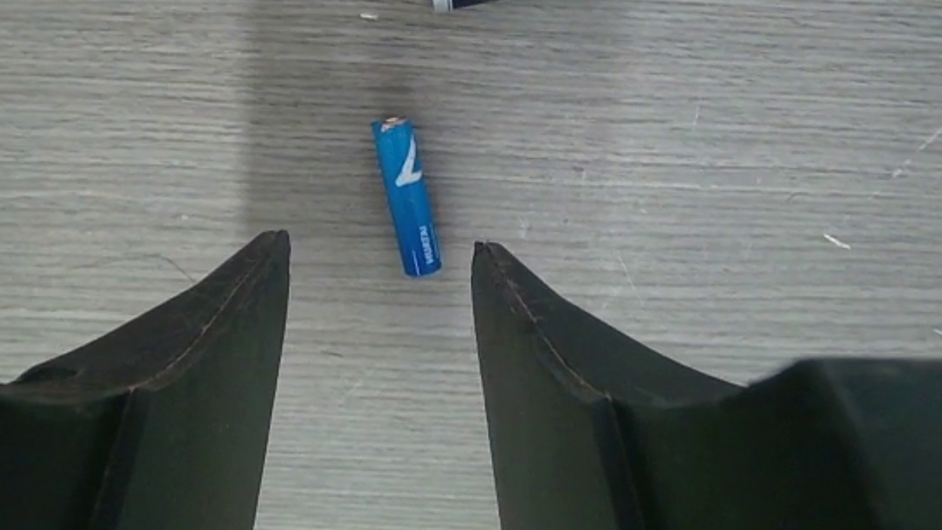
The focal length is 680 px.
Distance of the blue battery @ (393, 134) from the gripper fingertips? 1.4 inches
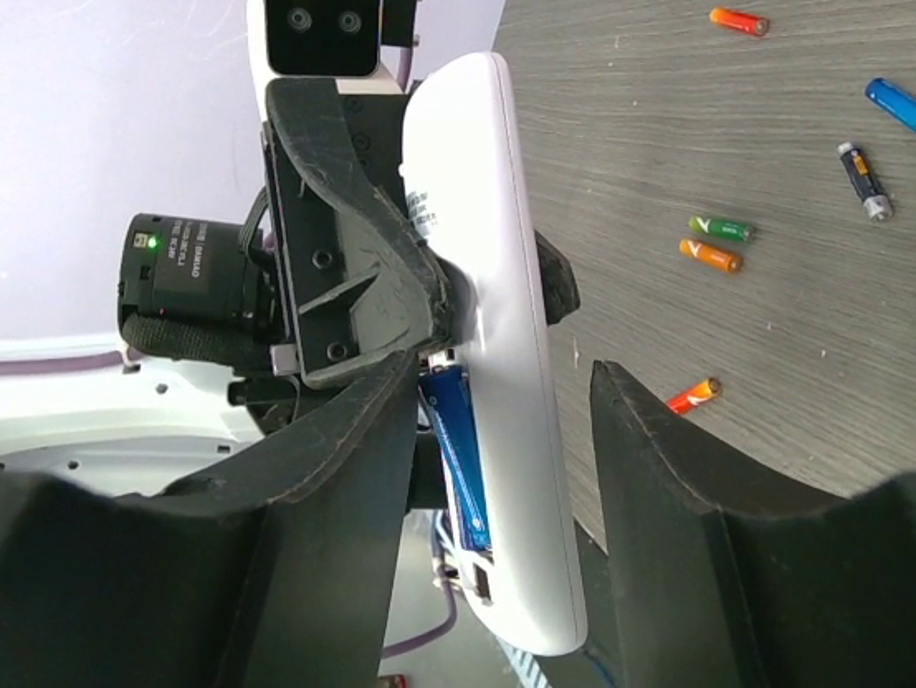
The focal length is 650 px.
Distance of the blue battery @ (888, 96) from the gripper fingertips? 9.6 inches
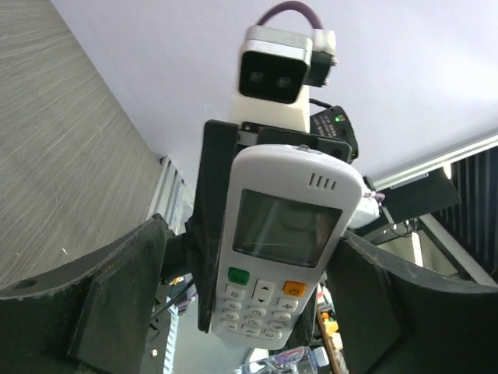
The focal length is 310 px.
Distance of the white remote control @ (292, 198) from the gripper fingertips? 1.9 inches
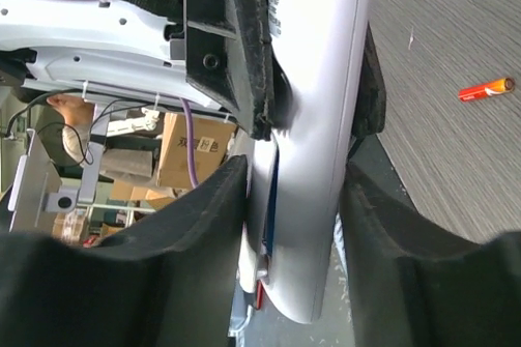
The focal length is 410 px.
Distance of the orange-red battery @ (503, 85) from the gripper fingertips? 7.7 inches
